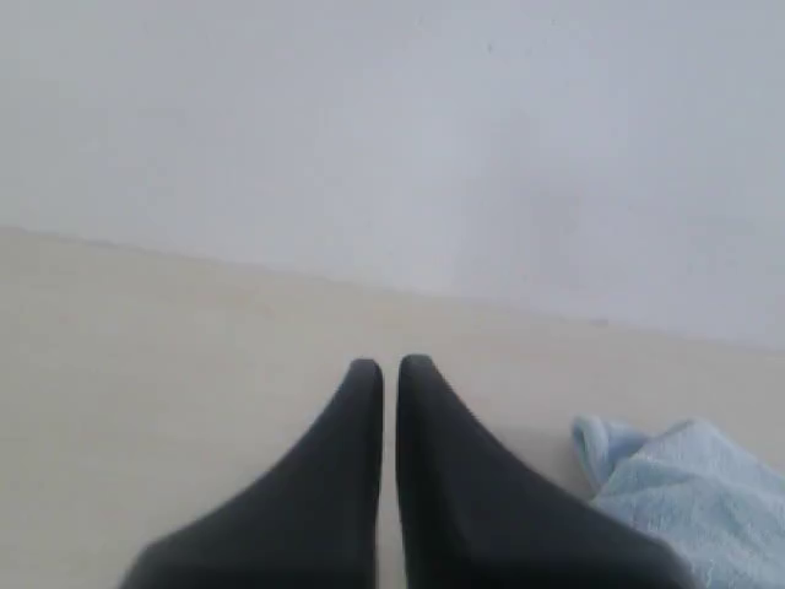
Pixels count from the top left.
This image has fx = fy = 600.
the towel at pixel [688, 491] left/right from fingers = right by 17.8 cm
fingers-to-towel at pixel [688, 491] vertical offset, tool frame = down by 18.4 cm
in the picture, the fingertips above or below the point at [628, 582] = above
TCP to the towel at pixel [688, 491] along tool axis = 19.7 cm
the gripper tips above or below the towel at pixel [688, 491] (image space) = above
